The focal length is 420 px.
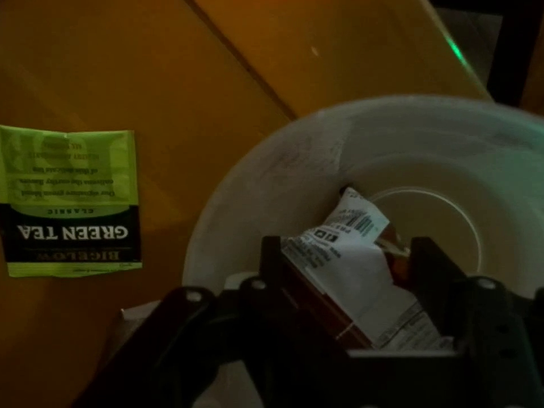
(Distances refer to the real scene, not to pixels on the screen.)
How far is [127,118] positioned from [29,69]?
0.150 feet

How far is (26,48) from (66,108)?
0.029 m

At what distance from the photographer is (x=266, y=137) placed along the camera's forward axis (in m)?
0.209

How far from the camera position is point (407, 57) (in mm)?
207

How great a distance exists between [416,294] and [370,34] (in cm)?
12.4

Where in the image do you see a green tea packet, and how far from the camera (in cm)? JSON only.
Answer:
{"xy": [62, 199], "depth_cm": 20.3}

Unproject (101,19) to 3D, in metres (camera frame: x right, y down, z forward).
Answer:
(-0.075, -0.082, 0.184)

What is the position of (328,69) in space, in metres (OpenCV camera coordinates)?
(0.028, -0.065, 0.204)

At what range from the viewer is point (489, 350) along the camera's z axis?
8.7 cm

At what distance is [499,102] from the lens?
1.285 ft

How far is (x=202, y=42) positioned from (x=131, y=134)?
0.055 m

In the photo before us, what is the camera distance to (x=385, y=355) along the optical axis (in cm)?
9.5

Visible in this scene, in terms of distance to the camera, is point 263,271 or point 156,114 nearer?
point 263,271

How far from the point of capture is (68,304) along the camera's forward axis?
8.74 inches

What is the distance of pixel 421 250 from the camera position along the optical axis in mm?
157

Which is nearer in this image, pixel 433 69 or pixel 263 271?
pixel 263 271

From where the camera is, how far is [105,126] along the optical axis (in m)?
0.198

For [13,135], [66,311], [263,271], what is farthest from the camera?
[66,311]
